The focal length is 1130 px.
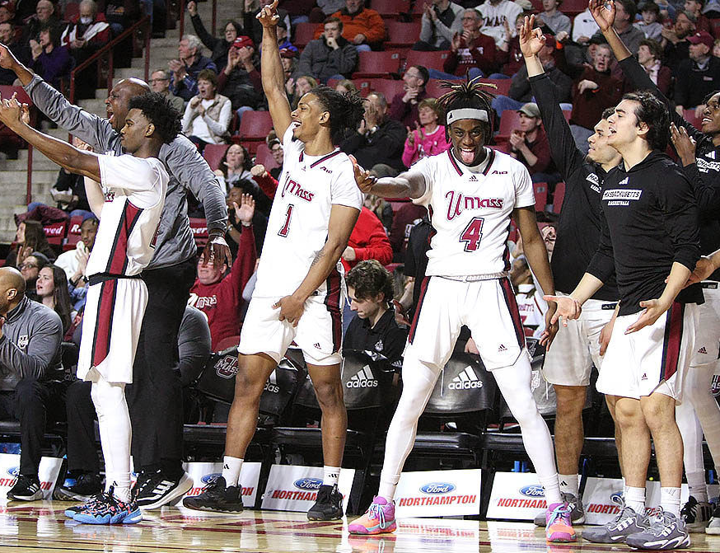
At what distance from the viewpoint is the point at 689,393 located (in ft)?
18.2

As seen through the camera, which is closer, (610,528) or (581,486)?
(610,528)

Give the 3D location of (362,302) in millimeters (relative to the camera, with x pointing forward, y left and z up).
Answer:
(7077, -18, -159)

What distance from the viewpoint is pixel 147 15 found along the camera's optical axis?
14.7 metres

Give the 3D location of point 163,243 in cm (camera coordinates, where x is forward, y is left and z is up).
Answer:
(614, 106, 18)

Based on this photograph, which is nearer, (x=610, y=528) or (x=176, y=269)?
(x=610, y=528)

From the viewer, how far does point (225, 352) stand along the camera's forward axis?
279 inches

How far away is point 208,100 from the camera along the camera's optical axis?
12.1m

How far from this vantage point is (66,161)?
5.27 meters

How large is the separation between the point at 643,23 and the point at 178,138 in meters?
6.79

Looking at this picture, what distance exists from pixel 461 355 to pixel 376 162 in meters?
3.88

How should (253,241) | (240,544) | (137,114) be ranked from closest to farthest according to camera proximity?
(240,544) → (137,114) → (253,241)

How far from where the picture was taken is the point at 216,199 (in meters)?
6.32

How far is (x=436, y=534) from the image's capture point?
17.7ft

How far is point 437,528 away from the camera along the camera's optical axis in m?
5.68

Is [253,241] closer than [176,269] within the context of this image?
No

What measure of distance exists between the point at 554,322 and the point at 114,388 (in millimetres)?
2143

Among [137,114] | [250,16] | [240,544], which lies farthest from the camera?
[250,16]

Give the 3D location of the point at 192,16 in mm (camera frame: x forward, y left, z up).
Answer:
(14354, 2134, 3303)

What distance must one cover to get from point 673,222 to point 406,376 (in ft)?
4.69

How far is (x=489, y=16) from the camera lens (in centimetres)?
1259

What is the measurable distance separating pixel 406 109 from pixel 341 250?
18.4 ft

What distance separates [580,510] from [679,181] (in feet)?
5.94
